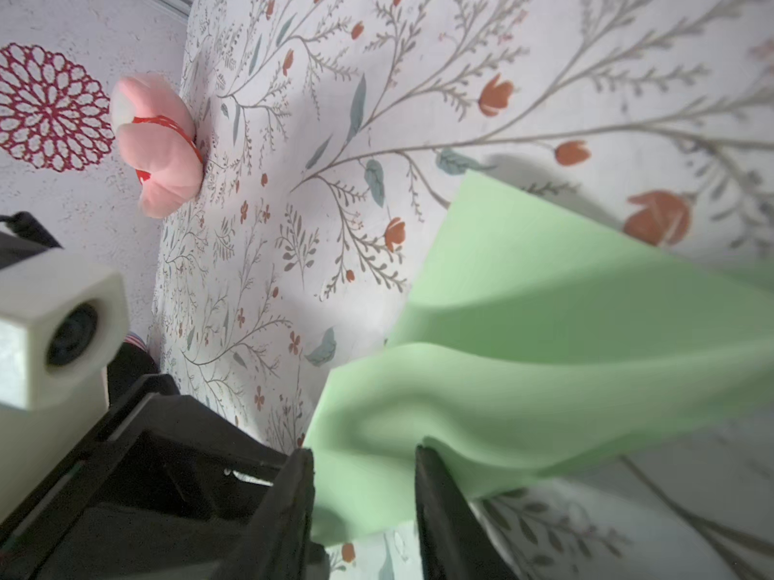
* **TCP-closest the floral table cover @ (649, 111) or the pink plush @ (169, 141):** The floral table cover
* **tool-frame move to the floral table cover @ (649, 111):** Right: 6.4 cm, then up: 8.7 cm, then forward: 1.7 cm
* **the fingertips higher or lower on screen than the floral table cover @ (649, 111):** Lower
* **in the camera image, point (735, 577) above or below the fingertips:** Below
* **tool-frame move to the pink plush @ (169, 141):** Left: 19.1 cm, then up: 5.9 cm, then forward: 28.9 cm
